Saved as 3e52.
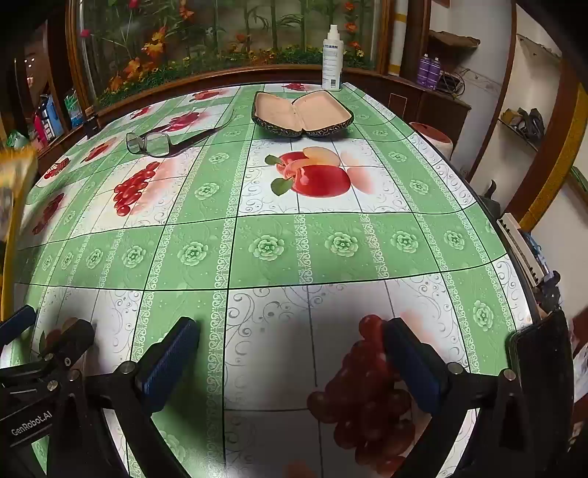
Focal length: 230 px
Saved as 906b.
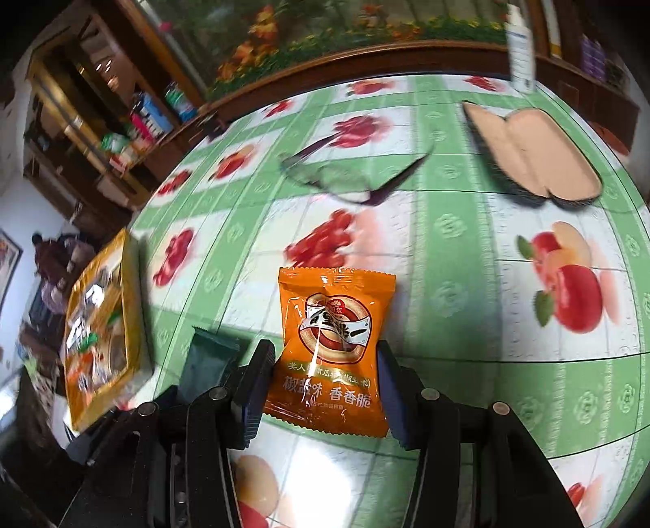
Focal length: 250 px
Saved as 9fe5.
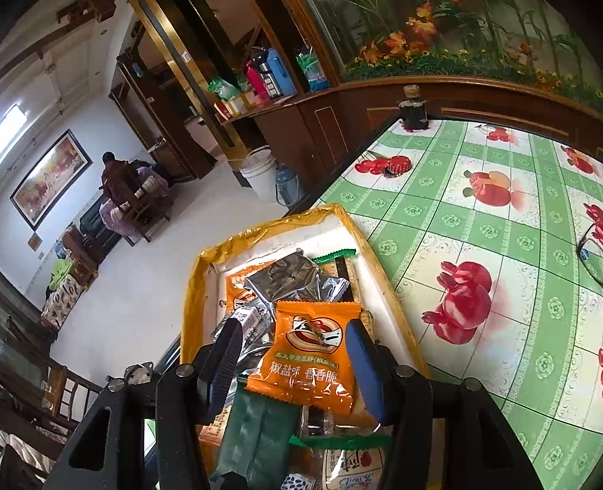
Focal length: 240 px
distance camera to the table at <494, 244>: 201 millimeters
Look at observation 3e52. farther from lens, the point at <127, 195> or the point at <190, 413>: the point at <127, 195>
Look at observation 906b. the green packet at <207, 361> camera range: 167 millimeters
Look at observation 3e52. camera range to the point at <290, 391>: 95 millimeters
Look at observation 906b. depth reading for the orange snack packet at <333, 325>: 114 millimeters
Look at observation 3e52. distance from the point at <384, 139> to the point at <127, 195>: 314 millimeters
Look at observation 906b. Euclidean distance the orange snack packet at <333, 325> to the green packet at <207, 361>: 113 millimeters
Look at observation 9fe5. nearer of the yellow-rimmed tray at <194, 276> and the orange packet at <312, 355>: the orange packet
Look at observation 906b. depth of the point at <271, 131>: 369 millimeters
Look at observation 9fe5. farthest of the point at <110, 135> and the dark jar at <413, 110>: the point at <110, 135>
